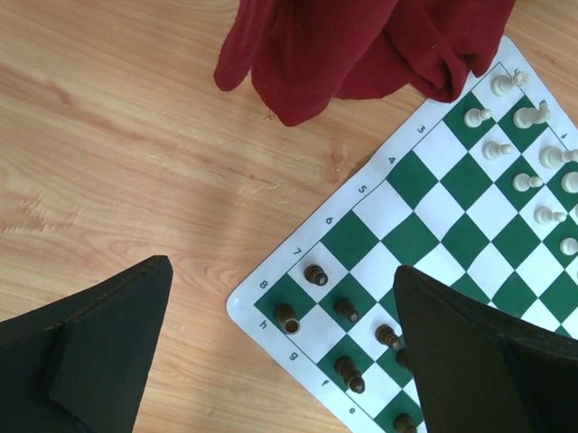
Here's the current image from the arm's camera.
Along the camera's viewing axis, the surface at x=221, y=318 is 12.2 inches out.
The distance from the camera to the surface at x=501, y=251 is 13.7 inches.
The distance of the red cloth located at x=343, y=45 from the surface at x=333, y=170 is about 7.0 inches.
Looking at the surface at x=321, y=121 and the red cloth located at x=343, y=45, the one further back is the surface at x=321, y=121.
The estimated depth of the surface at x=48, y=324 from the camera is 3.1 inches.
